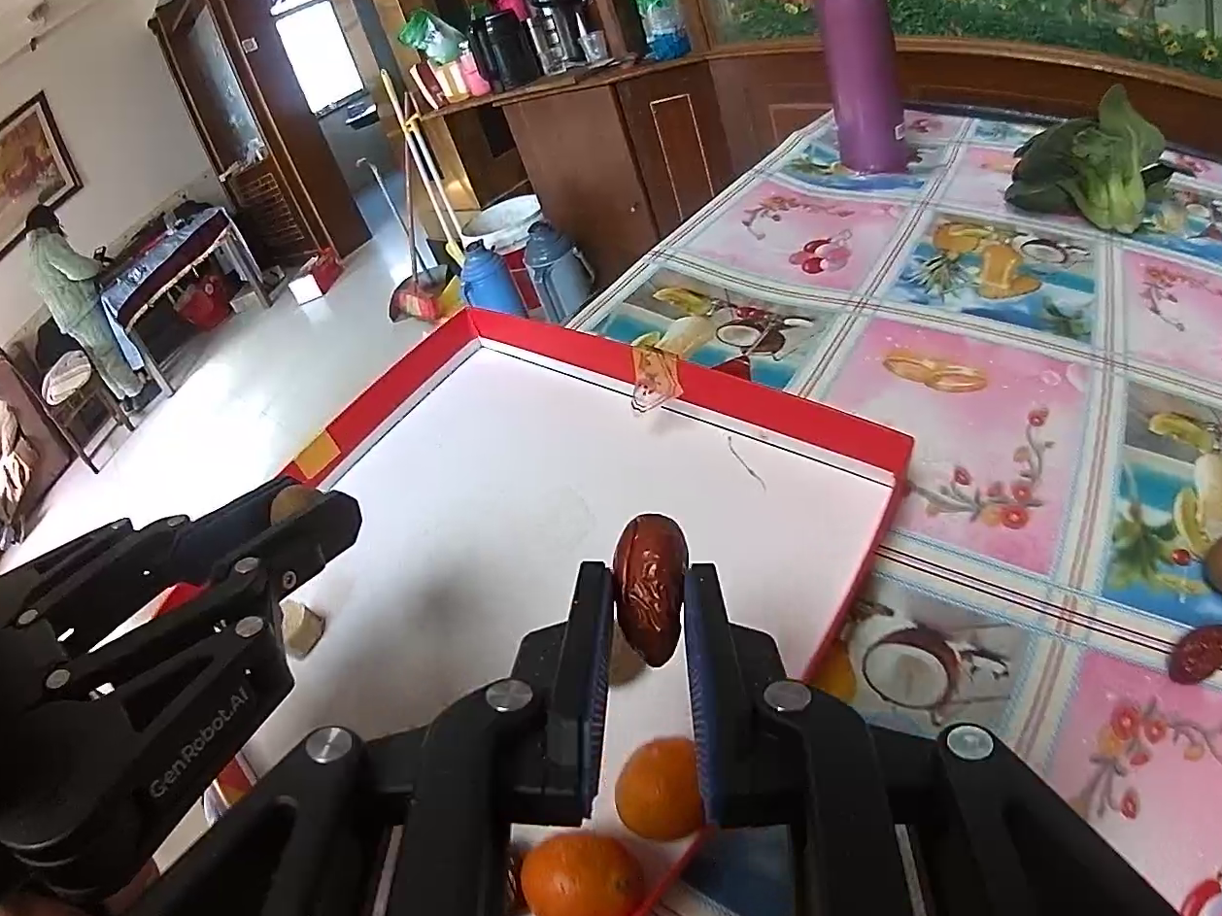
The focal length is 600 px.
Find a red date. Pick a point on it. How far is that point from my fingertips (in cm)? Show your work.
Where the fingertips would meet: at (651, 589), depth ≈ 12.9 cm
Red date: at (648, 597), depth ≈ 11.5 cm
Ahead = object depth - fingertip depth = 11.5 - 12.9 = -1.4 cm
Right of the fingertips ≈ -0.1 cm
Down from the fingertips ≈ -0.2 cm
Distance = √(ahead² + right² + down²) = √((-1.4)² + (-0.1)² + (-0.2)²) = 1.4 cm
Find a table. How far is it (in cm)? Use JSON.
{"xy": [993, 371], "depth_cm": 25.6}
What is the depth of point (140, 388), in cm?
256.1
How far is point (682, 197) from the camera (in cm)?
151.0
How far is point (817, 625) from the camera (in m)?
0.190
